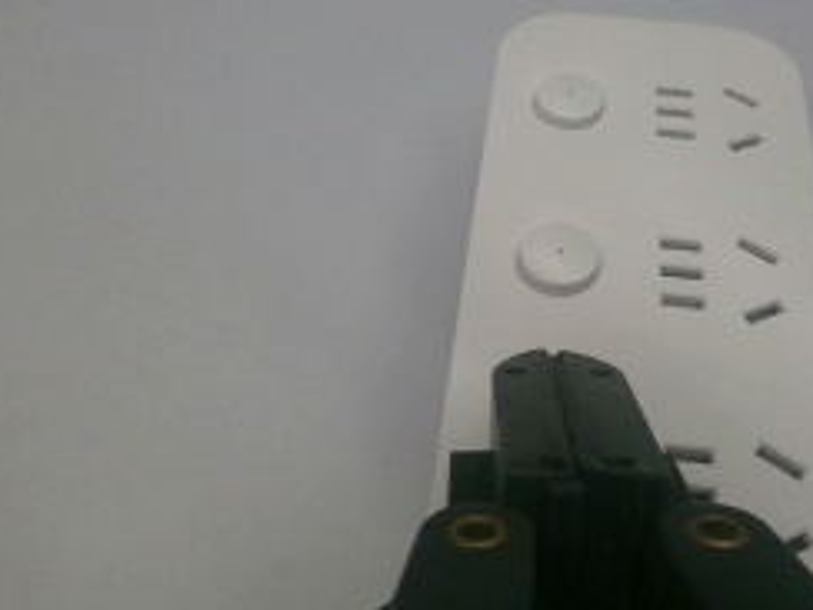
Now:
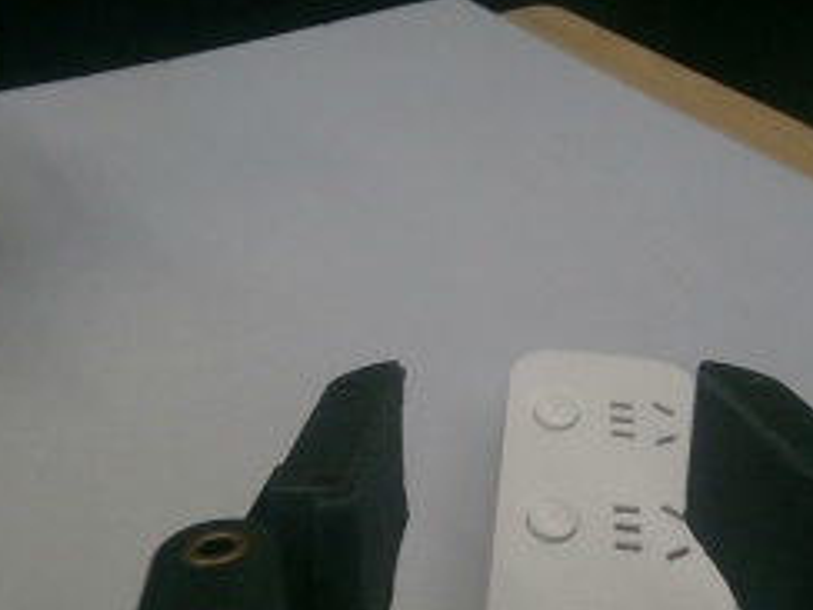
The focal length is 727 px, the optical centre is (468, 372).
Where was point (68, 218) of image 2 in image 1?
out of view
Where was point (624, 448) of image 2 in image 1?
[678, 154]
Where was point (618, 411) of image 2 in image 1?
[668, 101]
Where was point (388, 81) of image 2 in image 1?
out of view
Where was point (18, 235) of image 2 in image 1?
out of view
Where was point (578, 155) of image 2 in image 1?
out of view
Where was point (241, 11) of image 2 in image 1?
out of view
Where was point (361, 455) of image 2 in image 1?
on the gripper
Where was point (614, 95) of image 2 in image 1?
out of view
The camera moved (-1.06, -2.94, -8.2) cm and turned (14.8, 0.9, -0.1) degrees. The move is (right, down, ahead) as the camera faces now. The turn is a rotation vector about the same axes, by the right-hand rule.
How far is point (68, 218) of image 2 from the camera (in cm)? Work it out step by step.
In image 1: out of view, so can't triangulate
Depth by eye ~ 36.5 cm
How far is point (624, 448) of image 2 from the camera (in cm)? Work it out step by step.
In image 1: (678, 154)
Lens distortion: small
With the camera's turn undone = (678, 154) rotated by (-14.8, -0.9, 0.1) degrees = (657, 349)
Disparity in y = 349 - 448 = -99 px
Pixels from centre = 349 - 372 = -23 px
Depth = (focal length * move down - pixels from centre * move ahead) / disparity = (727 * (-2.94) - (-23) * (-8.2)) / (-99) = (-2137.38 - 188.6) / (-99) = -2325.98 / (-99) = 23.5 cm
